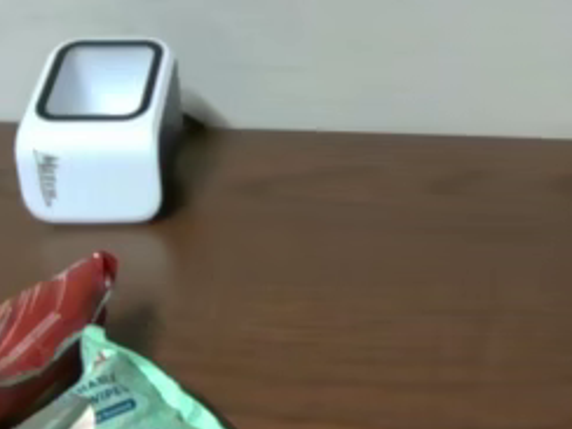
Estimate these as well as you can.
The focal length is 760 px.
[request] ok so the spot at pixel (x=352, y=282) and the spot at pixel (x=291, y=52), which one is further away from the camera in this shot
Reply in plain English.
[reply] I think the spot at pixel (x=291, y=52).
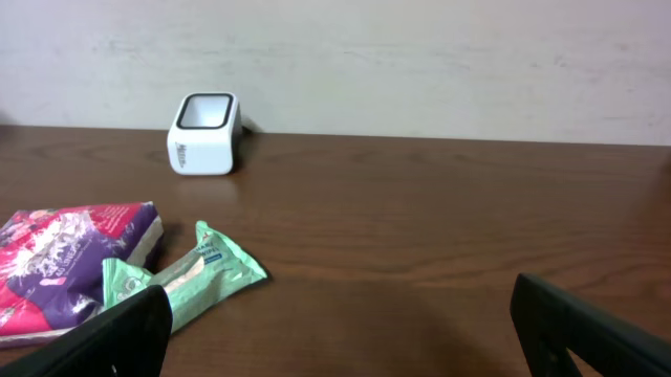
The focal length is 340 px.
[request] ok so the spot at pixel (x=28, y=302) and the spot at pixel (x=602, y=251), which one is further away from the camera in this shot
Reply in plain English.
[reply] I think the spot at pixel (x=602, y=251).
